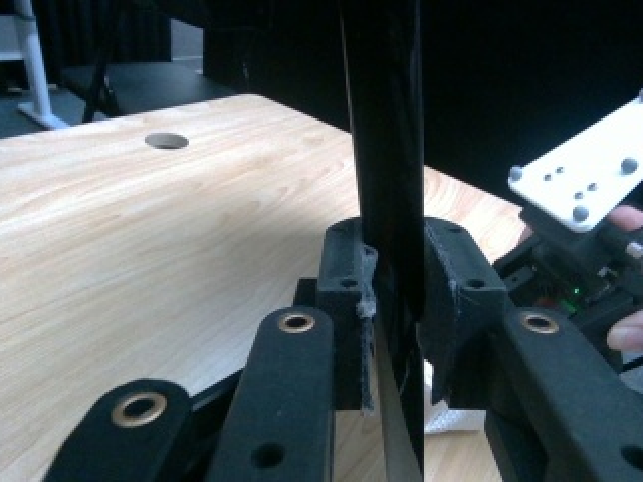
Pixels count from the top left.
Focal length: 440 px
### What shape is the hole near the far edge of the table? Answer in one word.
Round

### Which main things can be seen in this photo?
A table, black gripper jaws, a glossy black upright object, a white plate with grey knobs, fingers and a chair.

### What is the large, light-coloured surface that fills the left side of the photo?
It is a table top with a wood-grain finish.

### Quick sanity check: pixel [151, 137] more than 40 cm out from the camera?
yes

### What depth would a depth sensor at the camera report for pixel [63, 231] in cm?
36.6 cm

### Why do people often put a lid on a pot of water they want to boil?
The lid traps heat, so the water boils sooner.

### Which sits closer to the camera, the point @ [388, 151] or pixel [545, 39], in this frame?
the point @ [388, 151]

